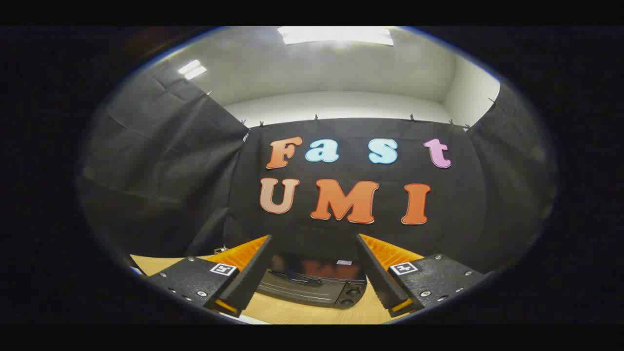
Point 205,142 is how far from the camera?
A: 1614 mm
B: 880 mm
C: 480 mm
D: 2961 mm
B
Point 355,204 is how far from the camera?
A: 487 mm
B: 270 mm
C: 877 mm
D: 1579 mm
C
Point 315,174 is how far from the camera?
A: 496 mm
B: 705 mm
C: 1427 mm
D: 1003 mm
D
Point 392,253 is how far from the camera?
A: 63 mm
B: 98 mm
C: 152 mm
B
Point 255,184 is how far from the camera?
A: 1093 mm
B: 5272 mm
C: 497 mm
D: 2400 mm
A
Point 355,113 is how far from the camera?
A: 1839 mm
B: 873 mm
A
